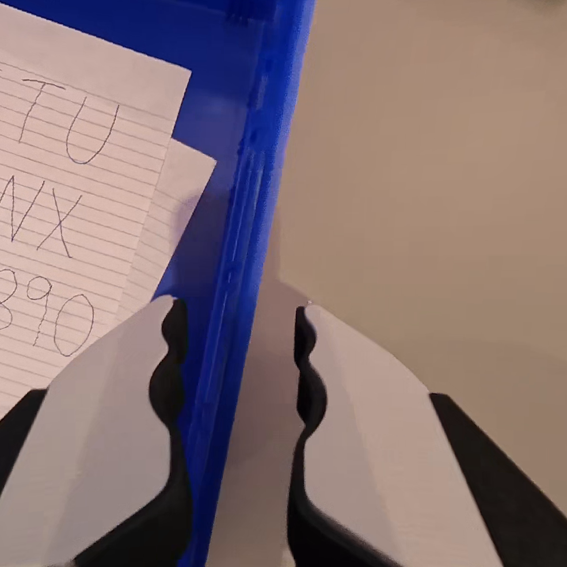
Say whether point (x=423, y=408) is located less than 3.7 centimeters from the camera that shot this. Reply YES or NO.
NO

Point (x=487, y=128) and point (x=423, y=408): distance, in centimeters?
20.7

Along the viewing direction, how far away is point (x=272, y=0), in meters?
0.229

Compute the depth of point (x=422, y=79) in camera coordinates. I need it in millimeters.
253

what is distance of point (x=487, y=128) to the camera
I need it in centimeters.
25.6

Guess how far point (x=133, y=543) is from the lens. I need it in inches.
2.4

